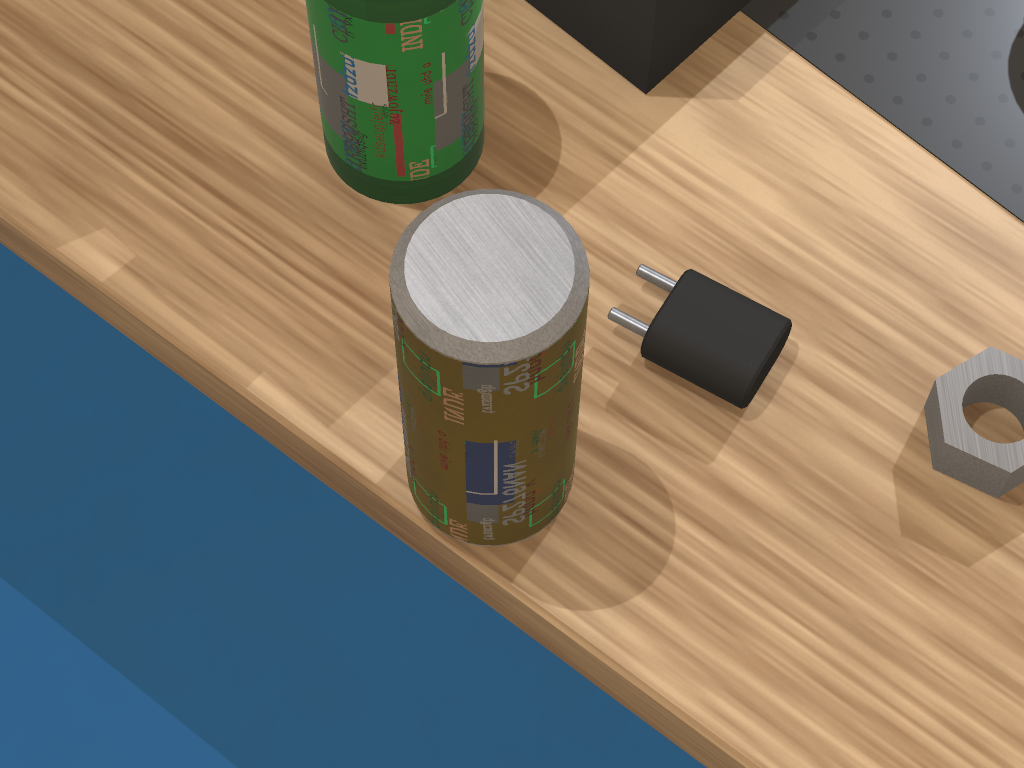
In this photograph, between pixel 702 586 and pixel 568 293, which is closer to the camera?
pixel 568 293

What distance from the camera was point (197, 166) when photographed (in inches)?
28.43

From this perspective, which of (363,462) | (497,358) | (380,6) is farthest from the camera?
(363,462)

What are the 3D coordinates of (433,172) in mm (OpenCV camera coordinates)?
(-26, -71, 702)

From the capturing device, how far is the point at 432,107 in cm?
66.8

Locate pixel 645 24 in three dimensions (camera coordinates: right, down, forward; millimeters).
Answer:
(45, -121, 703)

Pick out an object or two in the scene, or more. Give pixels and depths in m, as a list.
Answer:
- can (489, 362): 0.543 m
- plug (710, 335): 0.672 m

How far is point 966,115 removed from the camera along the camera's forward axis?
733mm

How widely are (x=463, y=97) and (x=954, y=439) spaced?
19.0 centimetres

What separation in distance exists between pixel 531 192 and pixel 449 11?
0.340ft

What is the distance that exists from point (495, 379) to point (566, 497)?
11.6 cm

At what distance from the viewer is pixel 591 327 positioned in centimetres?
69.5

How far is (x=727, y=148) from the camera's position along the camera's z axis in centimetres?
72.7

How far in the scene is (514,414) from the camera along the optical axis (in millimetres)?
572

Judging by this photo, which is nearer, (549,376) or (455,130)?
(549,376)

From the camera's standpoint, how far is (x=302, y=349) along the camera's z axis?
0.69 meters

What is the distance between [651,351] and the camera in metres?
0.68

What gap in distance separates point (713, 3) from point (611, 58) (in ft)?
0.13
